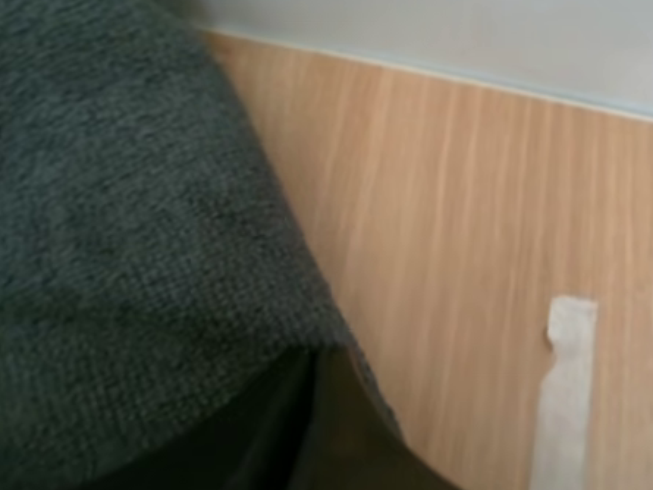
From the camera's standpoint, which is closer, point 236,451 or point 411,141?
point 236,451

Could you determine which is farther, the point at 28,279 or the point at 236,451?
the point at 28,279

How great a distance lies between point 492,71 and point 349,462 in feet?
0.384

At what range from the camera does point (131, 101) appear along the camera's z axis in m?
0.134

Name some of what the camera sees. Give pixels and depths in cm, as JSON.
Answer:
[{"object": "towel", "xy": [69, 185], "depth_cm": 13.0}]

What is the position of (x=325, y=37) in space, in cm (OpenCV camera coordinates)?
(0.0, -5.7, 15.5)

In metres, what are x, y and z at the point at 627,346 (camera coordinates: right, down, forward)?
(0.069, 0.024, 0.126)

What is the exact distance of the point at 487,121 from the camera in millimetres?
146

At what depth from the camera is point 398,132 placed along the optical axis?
5.75 inches

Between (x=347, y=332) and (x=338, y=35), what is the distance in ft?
0.271

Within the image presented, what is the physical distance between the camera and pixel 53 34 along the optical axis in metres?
0.137

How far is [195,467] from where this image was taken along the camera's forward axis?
0.069 m

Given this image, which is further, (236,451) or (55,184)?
(55,184)

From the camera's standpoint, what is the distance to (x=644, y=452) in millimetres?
118

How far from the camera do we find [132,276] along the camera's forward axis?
12.1 cm

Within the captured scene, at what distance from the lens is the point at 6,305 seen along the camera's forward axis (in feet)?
0.403

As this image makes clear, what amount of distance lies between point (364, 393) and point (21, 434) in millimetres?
66
